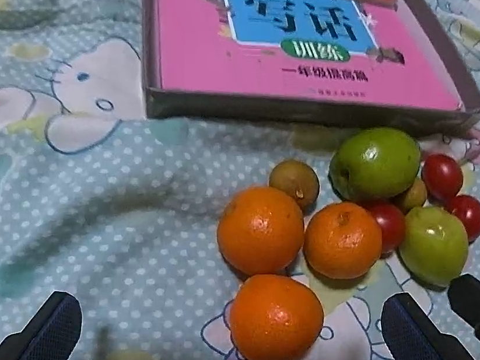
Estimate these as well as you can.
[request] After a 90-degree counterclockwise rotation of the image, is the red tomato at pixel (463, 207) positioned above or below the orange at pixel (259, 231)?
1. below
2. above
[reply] 2
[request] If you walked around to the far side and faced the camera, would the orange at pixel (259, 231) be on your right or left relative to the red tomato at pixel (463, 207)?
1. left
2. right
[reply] 2
